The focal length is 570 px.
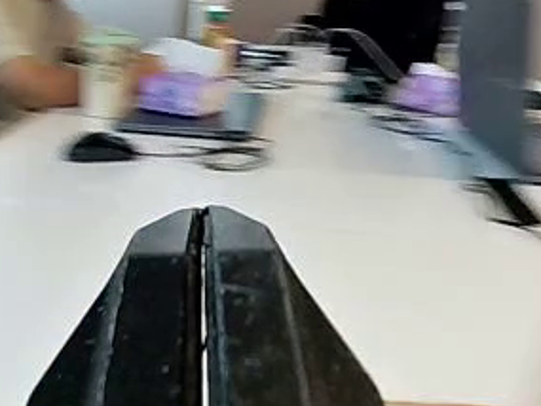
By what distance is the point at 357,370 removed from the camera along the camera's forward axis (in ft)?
0.217

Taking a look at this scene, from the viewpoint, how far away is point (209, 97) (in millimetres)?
985

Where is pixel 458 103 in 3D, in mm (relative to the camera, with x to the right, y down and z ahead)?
(297, -161, 979)

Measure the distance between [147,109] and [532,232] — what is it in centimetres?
60.7

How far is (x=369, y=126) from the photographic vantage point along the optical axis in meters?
1.039

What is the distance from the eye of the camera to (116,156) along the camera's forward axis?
2.477 ft

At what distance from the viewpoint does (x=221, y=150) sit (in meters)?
0.836

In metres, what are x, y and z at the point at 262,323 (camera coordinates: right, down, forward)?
(-0.001, 0.014, 0.067)

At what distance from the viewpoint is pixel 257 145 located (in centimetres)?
88.4

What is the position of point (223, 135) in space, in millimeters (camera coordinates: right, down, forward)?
(-74, -104, 884)

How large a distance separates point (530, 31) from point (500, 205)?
20.9 cm

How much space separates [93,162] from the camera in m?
0.743

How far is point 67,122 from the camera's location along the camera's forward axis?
3.012ft

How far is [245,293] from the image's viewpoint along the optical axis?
7.1 cm
